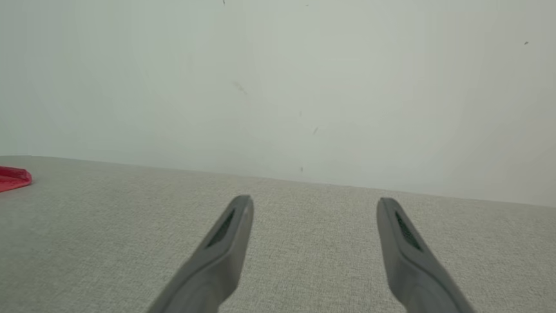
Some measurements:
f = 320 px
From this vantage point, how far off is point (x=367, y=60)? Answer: 59.3cm.
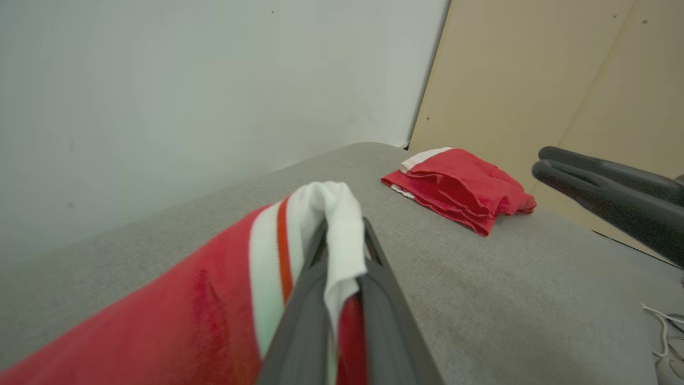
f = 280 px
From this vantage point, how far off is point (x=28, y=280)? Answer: 21.3cm.
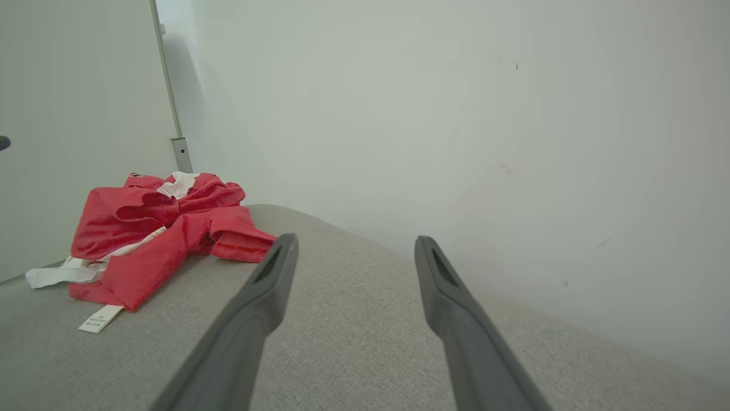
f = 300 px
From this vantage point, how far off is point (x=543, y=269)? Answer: 51.4cm.
